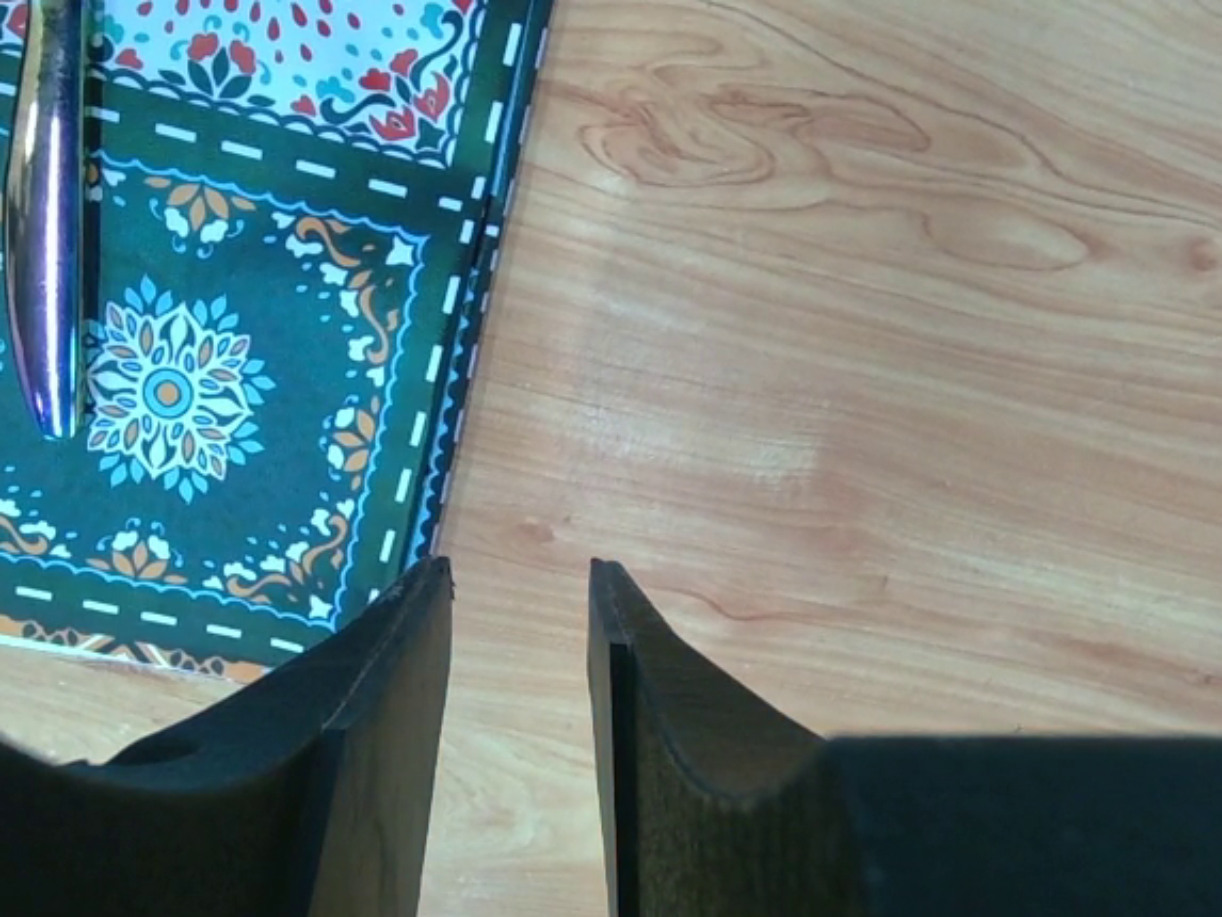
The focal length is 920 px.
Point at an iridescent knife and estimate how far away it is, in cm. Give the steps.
Location: (45, 190)
Endpoints: (8, 197), (82, 198)
Apparent span = √((82 − 8)² + (198 − 197)²) = 74 px
Actual span ≈ 1.7 cm
Depth = focal length × actual span / apparent span = 920 × 1.7 / 74 = 21.1 cm
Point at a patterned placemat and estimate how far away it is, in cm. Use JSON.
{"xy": [175, 542], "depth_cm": 22.6}
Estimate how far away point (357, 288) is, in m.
0.21
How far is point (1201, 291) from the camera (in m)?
0.23
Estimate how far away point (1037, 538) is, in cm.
25.0
